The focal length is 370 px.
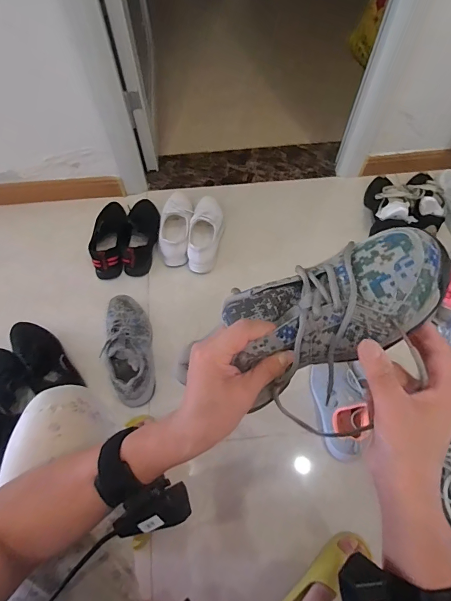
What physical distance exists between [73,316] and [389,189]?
966 mm

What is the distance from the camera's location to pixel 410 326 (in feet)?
0.963

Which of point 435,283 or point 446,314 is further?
point 446,314

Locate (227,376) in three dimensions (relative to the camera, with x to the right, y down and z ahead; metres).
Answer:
(0.001, 0.064, 0.310)

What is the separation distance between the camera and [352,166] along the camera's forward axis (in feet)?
3.870

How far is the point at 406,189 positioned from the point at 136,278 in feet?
2.665

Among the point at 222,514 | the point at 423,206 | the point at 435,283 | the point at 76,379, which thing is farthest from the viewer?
the point at 423,206

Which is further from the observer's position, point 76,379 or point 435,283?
point 76,379

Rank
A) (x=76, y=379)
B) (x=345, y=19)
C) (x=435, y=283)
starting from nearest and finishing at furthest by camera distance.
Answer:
(x=435, y=283), (x=76, y=379), (x=345, y=19)

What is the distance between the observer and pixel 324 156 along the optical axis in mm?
1260

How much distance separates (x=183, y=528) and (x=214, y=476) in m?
0.117

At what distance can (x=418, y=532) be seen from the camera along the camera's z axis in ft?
0.880

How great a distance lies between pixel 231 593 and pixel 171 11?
201.1cm

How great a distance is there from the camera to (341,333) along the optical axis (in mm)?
301

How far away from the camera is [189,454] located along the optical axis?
12.31 inches

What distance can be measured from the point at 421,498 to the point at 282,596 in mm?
636

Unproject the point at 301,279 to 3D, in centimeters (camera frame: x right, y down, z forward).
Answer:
(6.9, -1.9, 33.3)

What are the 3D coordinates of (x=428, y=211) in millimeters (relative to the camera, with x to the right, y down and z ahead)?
(568, -249, 1037)

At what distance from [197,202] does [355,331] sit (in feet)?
2.926

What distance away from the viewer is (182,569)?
741mm

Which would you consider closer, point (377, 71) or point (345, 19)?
point (377, 71)

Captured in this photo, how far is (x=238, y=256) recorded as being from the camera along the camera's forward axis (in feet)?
3.568

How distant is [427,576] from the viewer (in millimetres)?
263
